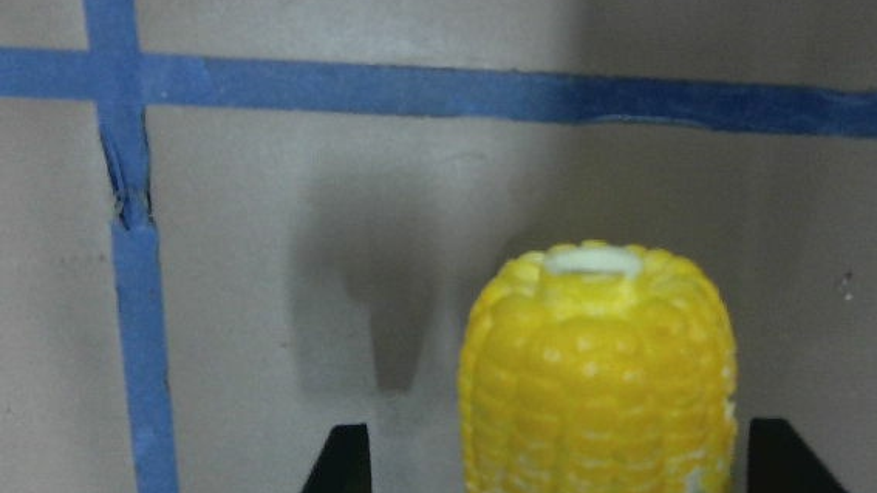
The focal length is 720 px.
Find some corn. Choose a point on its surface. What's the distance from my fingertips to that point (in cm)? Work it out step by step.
Where the fingertips would meet: pixel (554, 447), depth ~ 16.0 cm
Corn: pixel (596, 380), depth ~ 11.2 cm
Forward = object depth - fingertip depth = 11.2 - 16.0 = -4.8 cm
Right of the fingertips ~ 0.3 cm
Down from the fingertips ~ -2.8 cm
Total distance = sqrt(forward**2 + right**2 + down**2) = sqrt((-4.8)**2 + 0.3**2 + (-2.8)**2) = 5.6 cm
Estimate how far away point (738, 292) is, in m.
0.156
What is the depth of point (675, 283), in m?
0.124
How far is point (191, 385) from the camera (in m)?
0.162
